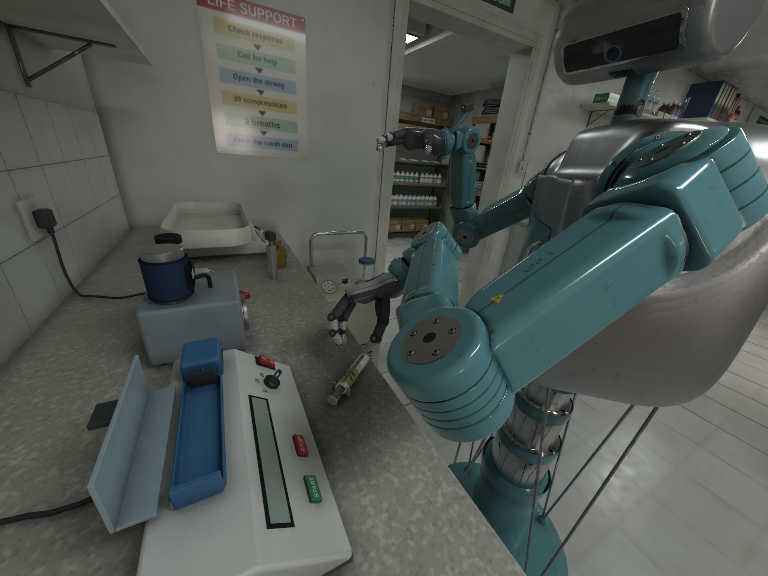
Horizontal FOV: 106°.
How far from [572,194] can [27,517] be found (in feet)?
2.504

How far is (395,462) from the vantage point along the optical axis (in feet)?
1.352

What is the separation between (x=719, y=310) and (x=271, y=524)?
0.567m

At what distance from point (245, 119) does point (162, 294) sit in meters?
1.181

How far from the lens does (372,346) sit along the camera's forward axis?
51.7 centimetres

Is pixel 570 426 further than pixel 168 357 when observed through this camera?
Yes

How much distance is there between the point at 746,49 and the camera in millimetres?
2349

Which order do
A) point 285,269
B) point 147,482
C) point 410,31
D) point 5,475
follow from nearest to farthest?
point 147,482 → point 5,475 → point 285,269 → point 410,31

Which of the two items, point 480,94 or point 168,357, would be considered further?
point 480,94

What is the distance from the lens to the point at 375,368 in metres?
0.590

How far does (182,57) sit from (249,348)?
1.302 metres

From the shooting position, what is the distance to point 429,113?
4.548 meters

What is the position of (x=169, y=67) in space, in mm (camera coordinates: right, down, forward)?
(-857, -881, 1166)

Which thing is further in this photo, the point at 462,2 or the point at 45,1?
the point at 462,2

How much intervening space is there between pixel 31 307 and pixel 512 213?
3.727ft

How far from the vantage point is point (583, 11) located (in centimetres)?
43.0

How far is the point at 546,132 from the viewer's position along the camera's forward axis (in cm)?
224.2

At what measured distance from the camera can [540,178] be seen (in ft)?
2.041

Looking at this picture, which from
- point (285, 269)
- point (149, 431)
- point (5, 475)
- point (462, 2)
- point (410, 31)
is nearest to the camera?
point (149, 431)

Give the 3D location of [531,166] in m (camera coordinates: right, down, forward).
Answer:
(1.165, -0.960, 2.305)

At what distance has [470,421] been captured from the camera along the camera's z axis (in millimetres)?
233

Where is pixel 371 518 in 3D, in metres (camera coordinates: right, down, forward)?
(-0.015, 0.273, 0.346)

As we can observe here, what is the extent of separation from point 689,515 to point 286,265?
1.998 metres
